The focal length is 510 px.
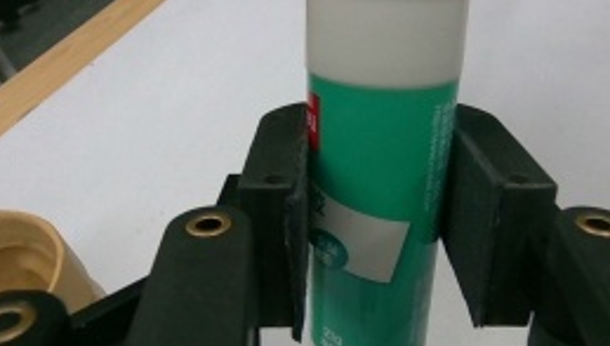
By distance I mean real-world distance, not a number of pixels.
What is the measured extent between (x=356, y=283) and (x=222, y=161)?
208 mm

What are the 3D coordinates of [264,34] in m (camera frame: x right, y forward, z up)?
(-0.030, 0.390, 0.106)

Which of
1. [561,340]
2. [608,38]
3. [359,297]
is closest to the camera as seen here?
[561,340]

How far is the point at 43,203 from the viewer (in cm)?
30.3

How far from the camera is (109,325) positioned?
0.073 meters

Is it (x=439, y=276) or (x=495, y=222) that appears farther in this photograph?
(x=439, y=276)

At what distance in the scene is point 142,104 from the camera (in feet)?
1.164

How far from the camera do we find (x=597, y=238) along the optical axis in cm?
6.9

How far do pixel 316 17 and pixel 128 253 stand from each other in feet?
0.691

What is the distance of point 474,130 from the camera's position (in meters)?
0.094

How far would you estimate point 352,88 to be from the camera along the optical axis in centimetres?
8.5

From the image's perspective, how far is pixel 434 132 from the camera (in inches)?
3.50

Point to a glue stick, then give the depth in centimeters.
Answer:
[382, 142], 8.8 centimeters

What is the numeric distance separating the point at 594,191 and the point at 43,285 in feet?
0.776

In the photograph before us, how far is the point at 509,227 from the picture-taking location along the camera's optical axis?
78 millimetres

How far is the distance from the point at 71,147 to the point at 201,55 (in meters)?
0.114

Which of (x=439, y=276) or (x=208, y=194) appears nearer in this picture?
(x=439, y=276)

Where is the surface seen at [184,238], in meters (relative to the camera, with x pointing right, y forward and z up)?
(-0.017, 0.072, -0.009)
